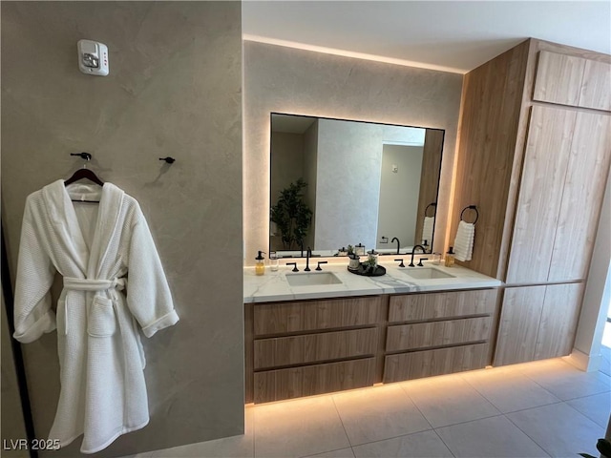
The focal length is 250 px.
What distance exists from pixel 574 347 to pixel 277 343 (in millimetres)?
2742

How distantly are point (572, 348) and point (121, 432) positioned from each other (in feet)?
11.6

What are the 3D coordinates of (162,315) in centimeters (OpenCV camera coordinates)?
(-72, 43, 128)

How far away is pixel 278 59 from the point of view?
1954 mm

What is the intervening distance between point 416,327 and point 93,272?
6.67 ft

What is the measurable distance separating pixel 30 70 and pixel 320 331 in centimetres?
201

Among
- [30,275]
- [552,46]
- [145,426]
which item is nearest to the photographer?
[30,275]

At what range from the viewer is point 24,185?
117 centimetres

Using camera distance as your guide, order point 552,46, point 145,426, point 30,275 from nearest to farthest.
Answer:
point 30,275, point 145,426, point 552,46

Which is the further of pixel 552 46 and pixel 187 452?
pixel 552 46

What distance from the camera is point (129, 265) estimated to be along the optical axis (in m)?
1.20

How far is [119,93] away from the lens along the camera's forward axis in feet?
3.93

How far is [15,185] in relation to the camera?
3.82 feet

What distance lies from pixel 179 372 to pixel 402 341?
4.97 ft

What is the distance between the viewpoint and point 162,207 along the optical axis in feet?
4.25

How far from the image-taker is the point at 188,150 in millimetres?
1286

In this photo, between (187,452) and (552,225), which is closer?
(187,452)

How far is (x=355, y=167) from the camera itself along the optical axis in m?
2.23

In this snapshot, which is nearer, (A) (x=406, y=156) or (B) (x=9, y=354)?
(B) (x=9, y=354)

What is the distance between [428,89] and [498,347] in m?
2.31

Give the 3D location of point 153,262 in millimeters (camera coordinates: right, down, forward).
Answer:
(-748, 167, 1252)

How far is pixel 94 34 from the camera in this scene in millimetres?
1149

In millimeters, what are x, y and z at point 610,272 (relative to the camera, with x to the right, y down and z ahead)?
(2518, 359, 2104)
